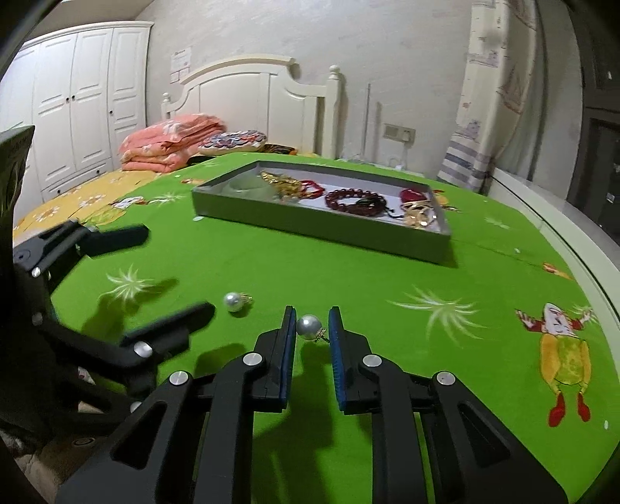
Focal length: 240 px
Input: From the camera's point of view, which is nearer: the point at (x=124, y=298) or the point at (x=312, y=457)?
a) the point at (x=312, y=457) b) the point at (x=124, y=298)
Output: a
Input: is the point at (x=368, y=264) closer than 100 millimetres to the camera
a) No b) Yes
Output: a
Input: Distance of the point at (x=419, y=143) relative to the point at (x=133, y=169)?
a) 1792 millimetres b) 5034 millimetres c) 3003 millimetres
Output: a
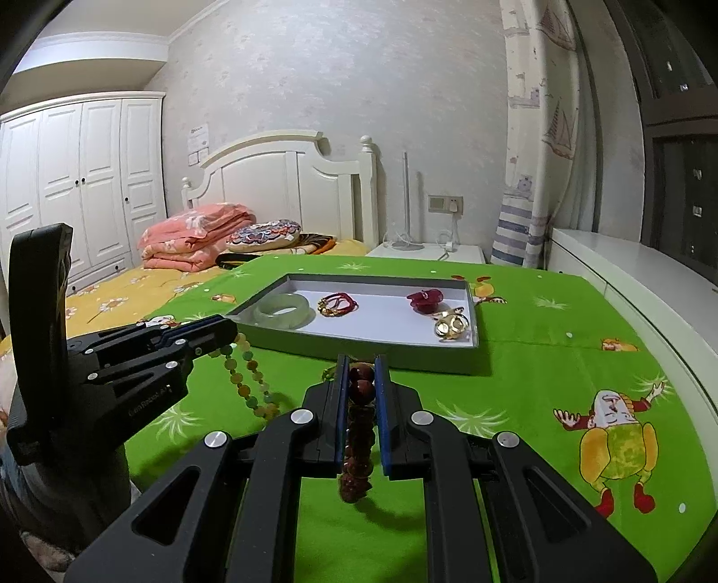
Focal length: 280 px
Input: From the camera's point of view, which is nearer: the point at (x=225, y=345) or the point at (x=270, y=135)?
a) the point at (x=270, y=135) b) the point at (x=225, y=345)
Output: b
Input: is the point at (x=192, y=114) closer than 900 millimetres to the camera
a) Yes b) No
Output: b
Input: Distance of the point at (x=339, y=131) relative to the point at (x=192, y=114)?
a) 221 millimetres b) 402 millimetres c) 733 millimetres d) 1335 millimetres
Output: d
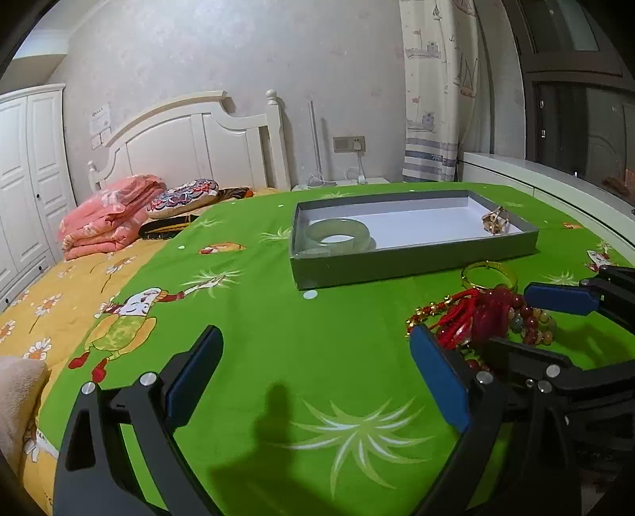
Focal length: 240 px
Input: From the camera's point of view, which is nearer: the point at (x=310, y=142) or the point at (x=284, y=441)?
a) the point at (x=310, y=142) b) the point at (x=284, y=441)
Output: b
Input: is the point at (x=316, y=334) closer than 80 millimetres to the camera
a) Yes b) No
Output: b
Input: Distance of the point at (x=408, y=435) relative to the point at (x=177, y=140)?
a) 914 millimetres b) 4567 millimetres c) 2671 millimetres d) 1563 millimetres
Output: d
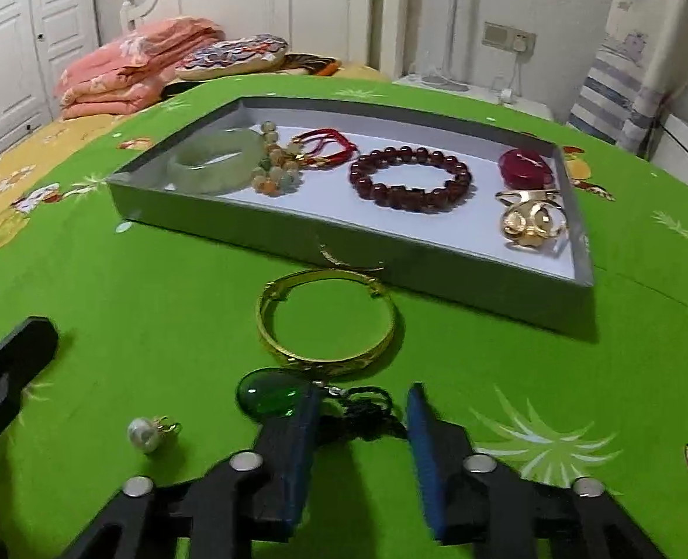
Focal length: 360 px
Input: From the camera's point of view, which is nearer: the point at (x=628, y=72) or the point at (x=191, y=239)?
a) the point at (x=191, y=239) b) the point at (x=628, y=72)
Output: a
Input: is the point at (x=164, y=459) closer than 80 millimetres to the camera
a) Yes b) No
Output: b
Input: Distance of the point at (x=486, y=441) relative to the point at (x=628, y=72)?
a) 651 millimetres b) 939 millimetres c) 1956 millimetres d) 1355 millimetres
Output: b
